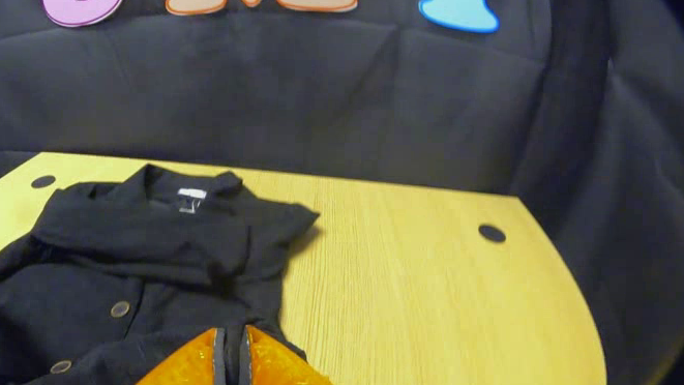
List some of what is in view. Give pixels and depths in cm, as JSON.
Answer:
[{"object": "table", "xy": [425, 298], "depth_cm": 39.5}]

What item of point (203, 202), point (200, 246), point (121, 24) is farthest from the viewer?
point (121, 24)

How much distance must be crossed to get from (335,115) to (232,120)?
0.21 meters

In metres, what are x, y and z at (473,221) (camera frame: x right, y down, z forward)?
(0.247, 0.053, 0.595)

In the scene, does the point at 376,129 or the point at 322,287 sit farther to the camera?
the point at 376,129

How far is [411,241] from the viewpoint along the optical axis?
50.7cm

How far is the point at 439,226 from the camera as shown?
1.843ft

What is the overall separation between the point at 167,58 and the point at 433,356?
0.71m

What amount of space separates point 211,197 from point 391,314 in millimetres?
307

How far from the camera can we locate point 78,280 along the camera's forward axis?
0.27 m

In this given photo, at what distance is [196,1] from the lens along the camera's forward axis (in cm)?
51.9

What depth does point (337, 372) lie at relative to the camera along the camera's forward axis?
0.901 feet

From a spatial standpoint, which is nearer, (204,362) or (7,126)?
(204,362)

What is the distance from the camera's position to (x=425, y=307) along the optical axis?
38.0 cm

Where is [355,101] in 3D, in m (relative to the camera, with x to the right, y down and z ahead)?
(0.036, -0.200, 0.657)

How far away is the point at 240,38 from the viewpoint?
1.880ft

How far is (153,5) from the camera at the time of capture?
0.51m

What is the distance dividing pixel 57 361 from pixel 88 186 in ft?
1.22
